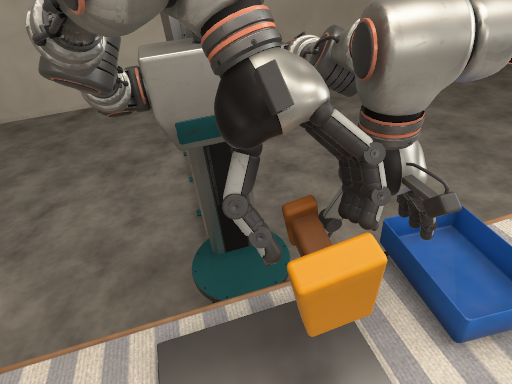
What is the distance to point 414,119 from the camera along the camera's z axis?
299mm

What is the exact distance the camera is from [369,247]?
0.761ft

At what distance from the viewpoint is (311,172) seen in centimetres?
237.8

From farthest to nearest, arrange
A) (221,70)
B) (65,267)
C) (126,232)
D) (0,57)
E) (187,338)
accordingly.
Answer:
(0,57) → (126,232) → (65,267) → (187,338) → (221,70)

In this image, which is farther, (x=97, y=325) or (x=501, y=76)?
(x=501, y=76)

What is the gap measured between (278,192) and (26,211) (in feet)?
5.969

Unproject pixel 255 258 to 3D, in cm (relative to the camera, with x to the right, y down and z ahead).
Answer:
(-0.2, 29.2, 140.3)

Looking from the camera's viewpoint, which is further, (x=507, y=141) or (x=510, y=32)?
(x=507, y=141)

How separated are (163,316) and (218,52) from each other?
58.71 inches

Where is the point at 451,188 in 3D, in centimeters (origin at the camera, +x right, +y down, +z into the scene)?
(126.6, -2.3, 207.2)

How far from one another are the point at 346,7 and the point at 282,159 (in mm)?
2990

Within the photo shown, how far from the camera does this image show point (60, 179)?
264.2cm

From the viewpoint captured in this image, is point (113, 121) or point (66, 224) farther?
point (113, 121)

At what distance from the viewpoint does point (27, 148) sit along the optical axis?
3218mm

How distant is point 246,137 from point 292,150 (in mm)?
2480

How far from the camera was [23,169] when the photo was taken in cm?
285.1

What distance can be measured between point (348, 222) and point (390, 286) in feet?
4.556

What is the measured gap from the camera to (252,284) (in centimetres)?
129.1

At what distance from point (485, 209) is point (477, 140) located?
0.919 metres

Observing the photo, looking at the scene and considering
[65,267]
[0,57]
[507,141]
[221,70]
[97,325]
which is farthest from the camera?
[0,57]

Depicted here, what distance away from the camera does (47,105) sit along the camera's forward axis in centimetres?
393.5

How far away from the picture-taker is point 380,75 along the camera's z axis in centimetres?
25.9

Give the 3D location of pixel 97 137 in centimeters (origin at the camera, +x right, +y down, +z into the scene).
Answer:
(-162.6, -55.9, 328.1)
